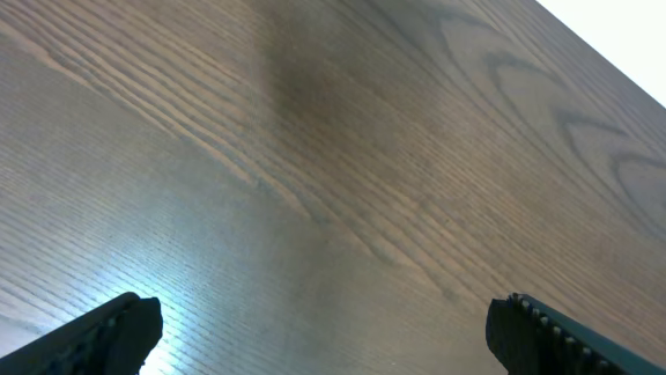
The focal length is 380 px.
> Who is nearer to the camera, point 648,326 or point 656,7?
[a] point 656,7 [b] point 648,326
a
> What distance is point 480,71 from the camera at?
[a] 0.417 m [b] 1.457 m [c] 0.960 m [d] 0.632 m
a
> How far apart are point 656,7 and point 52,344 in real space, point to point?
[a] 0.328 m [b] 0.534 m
b
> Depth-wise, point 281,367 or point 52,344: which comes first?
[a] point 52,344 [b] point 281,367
a
